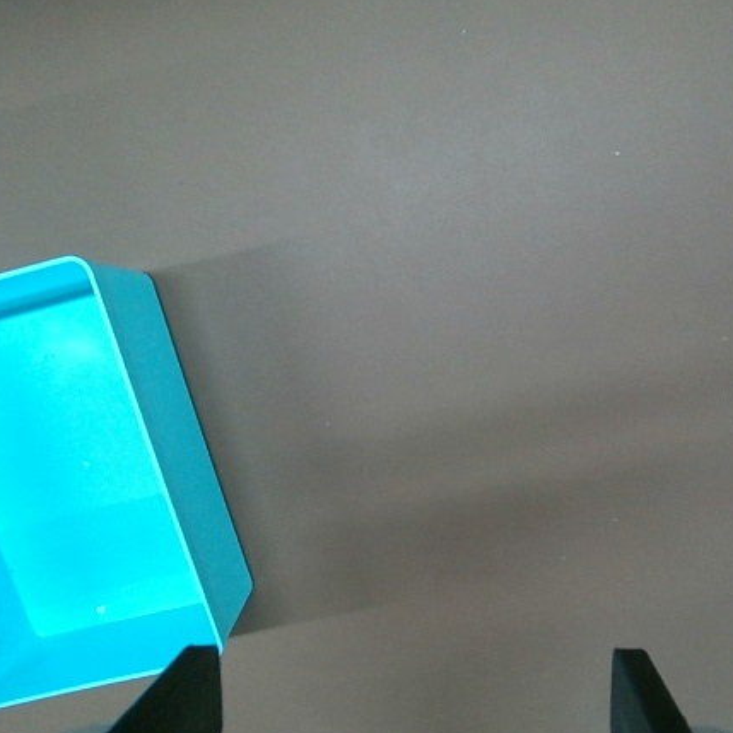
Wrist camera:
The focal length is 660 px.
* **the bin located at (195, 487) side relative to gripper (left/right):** Left
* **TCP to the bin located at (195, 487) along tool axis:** 15 inches
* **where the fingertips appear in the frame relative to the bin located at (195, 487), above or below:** Below
